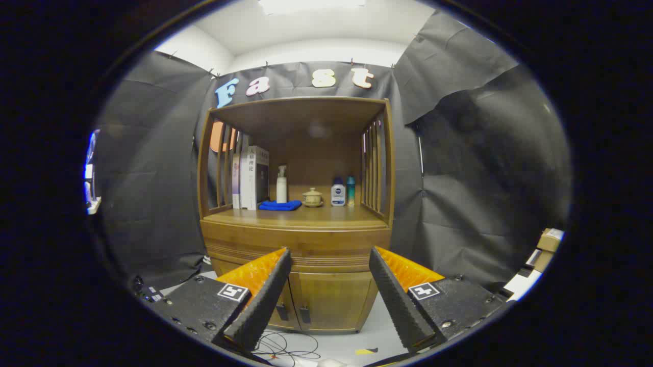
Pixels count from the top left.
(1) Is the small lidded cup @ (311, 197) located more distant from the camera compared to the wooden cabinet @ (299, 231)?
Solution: Yes
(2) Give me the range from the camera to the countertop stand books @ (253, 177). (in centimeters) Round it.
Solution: The camera is 56 centimeters from the countertop stand books @ (253, 177).
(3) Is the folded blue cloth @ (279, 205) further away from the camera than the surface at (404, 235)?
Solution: No
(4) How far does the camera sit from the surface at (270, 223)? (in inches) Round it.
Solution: It's roughly 16 inches from the lens.
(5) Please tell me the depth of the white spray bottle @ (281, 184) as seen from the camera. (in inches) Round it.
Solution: Around 27 inches.
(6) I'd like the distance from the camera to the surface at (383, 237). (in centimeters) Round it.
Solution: The depth is 38 centimeters.
